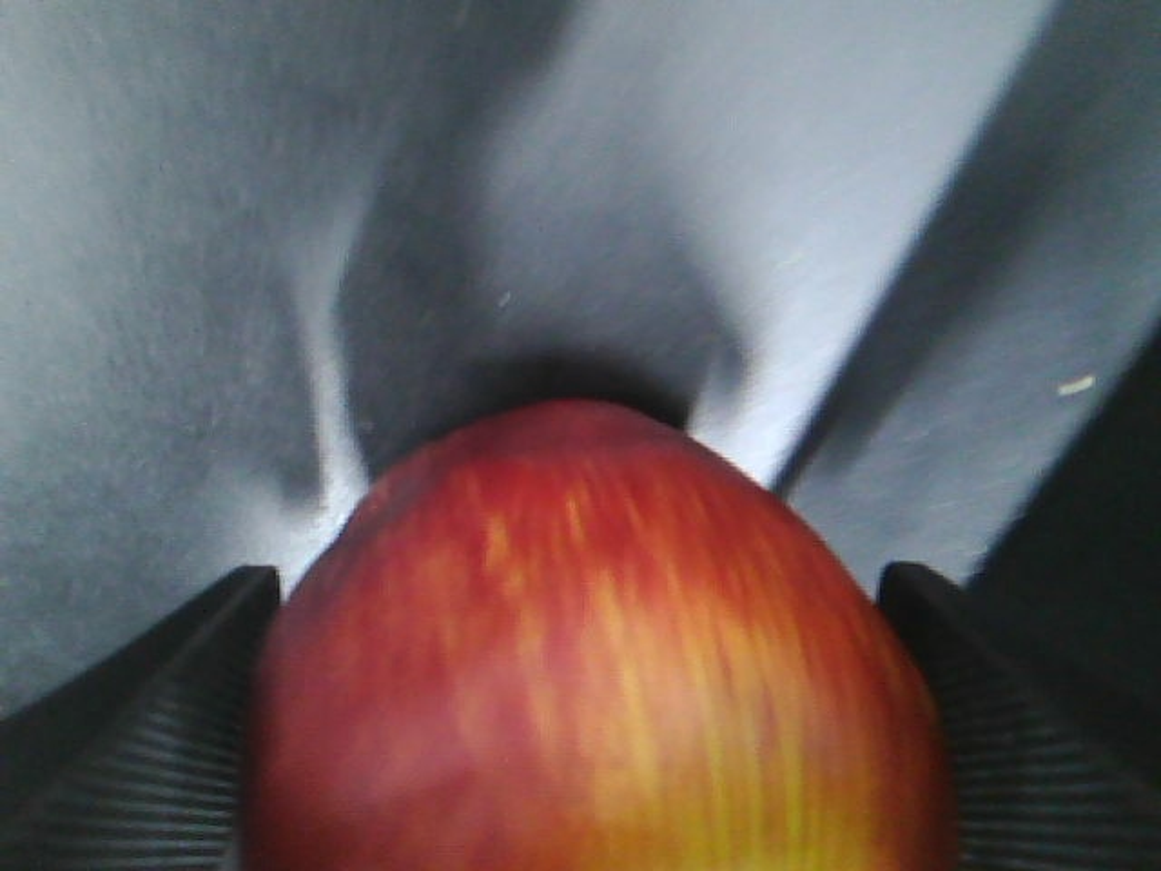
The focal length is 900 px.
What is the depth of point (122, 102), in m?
0.113
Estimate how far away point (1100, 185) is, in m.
0.133
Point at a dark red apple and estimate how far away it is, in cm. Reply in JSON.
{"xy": [570, 652], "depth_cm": 7.9}
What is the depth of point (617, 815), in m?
0.077
